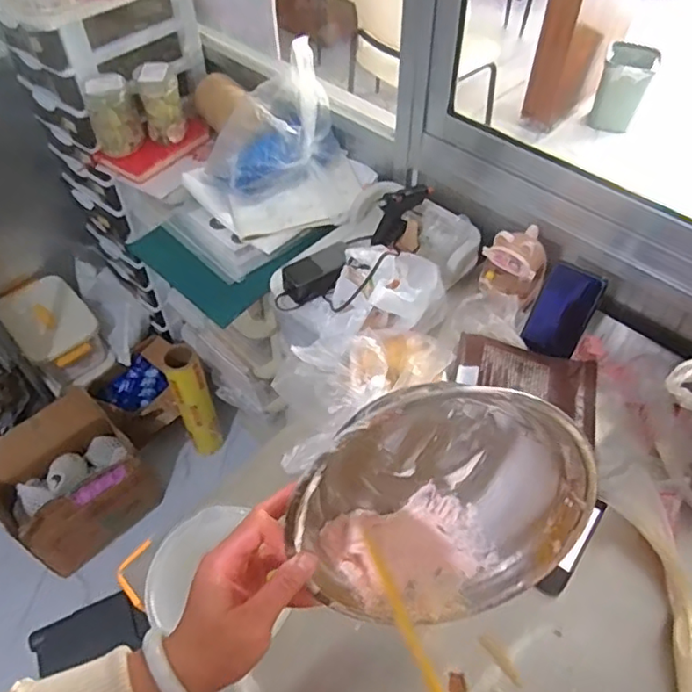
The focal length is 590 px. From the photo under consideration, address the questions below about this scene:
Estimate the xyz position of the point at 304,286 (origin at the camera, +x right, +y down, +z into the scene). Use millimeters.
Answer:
(-68, -97, 969)

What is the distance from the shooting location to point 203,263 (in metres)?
1.082

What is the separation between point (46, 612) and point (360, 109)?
1342mm

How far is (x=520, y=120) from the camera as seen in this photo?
2505 mm

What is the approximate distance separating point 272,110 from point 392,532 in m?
0.912

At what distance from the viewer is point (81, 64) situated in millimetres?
1128

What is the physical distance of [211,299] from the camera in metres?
1.037

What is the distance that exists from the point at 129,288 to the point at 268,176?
0.664 metres

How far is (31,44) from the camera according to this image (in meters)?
1.095

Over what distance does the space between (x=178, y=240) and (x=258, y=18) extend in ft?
1.726

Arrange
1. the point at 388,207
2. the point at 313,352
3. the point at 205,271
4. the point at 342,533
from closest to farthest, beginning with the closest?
the point at 342,533 < the point at 313,352 < the point at 388,207 < the point at 205,271

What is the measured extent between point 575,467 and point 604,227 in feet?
2.303

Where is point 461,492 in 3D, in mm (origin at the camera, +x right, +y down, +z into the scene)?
(100, 127, 515)

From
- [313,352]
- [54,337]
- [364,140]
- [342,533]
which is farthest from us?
[54,337]

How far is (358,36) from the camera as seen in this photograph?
2140 mm

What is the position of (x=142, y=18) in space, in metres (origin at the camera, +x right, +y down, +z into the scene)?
(-0.405, -0.652, 1.181)

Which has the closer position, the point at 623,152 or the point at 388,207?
the point at 388,207

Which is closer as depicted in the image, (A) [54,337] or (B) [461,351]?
(B) [461,351]

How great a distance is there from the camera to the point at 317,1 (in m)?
1.420

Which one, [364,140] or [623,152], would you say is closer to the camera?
[364,140]

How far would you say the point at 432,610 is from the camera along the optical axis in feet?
1.581

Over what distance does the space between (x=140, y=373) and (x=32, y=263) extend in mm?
425

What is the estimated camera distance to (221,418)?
1612 millimetres
